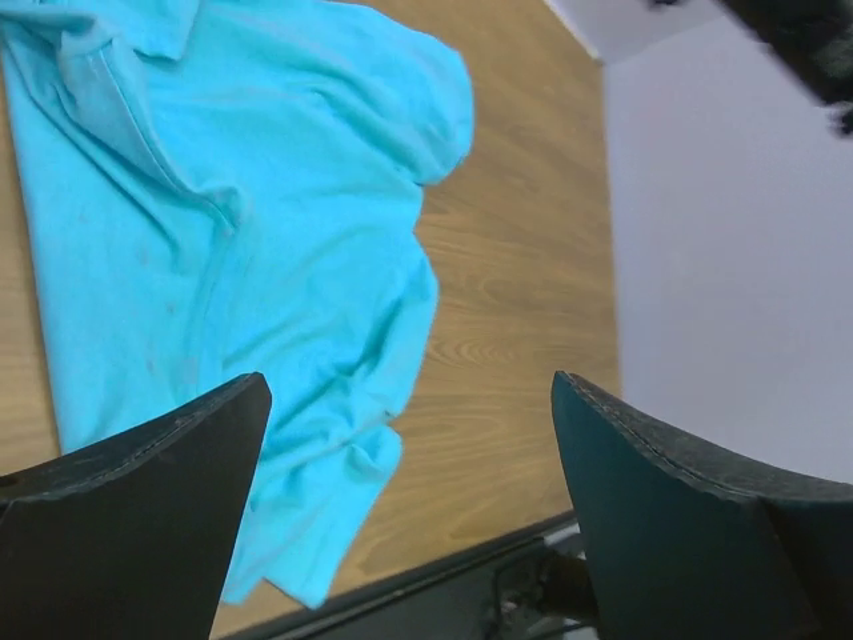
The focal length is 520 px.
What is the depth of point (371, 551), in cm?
39.9
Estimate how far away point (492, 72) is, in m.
0.595
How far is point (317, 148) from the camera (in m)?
0.373
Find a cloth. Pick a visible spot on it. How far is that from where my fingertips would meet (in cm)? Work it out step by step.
Where the fingertips would meet: at (409, 384), depth ~ 14.9 cm
Cloth: at (227, 156), depth ~ 32.9 cm
Forward = object depth - fingertip depth = 32.9 - 14.9 = 18.0 cm
Right of the fingertips ~ -12.3 cm
Down from the fingertips ~ -12.5 cm
Total distance = sqrt(forward**2 + right**2 + down**2) = sqrt(18.0**2 + (-12.3)**2 + (-12.5)**2) = 25.1 cm
